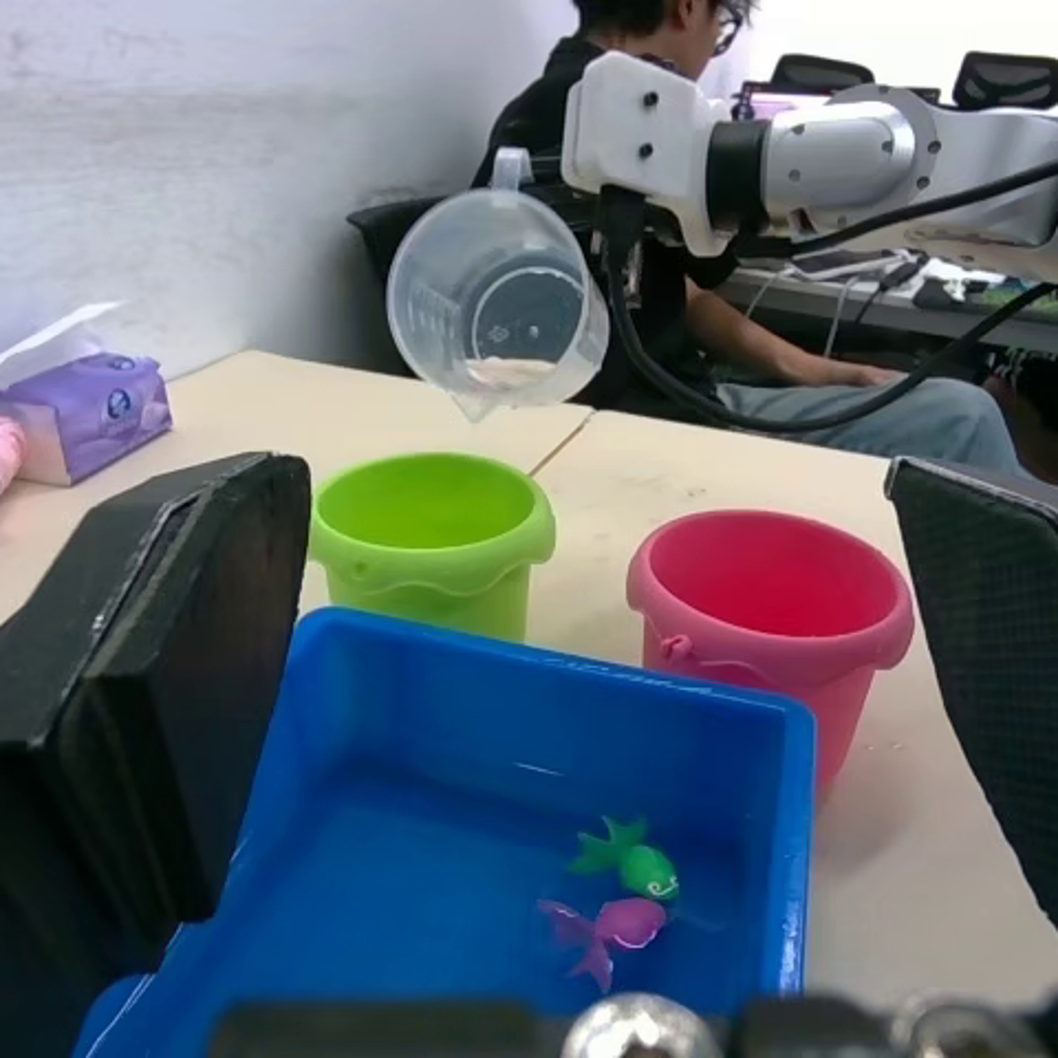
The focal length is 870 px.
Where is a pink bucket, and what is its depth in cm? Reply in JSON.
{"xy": [763, 600], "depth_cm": 37.5}
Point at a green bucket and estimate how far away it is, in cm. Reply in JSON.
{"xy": [415, 563], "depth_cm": 33.8}
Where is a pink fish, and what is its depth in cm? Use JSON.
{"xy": [627, 924], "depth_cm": 26.6}
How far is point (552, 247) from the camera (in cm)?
34.8
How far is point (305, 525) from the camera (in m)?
0.099
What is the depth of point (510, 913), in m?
0.278
